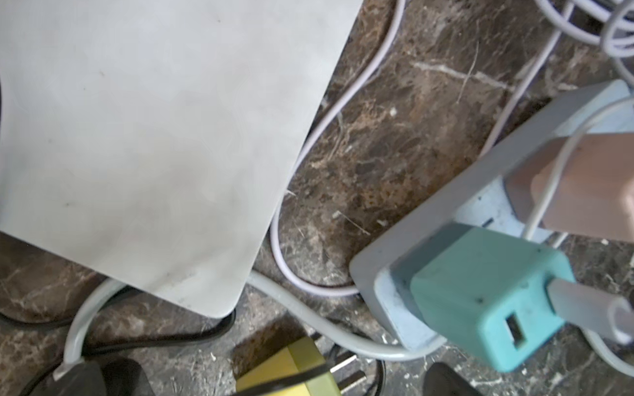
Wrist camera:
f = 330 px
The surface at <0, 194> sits 4.3 inches from the camera.
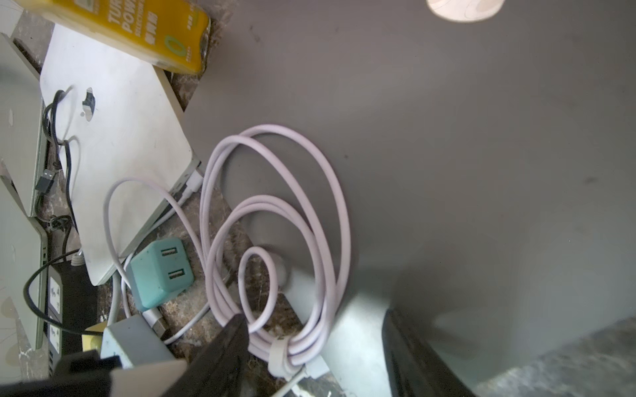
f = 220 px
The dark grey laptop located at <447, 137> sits 3.4 inches from the camera.
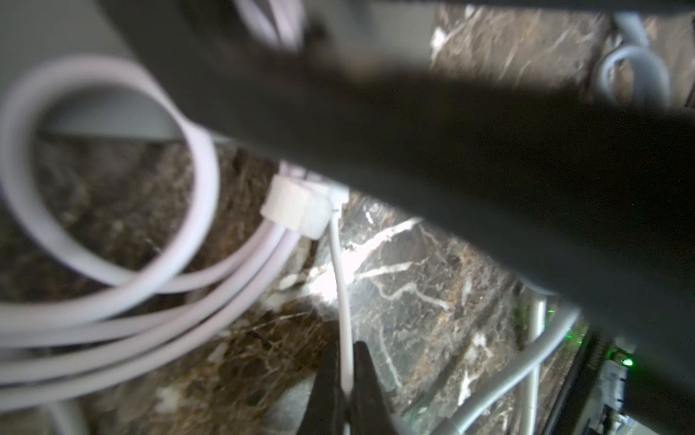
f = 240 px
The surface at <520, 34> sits 4.7 inches from the camera.
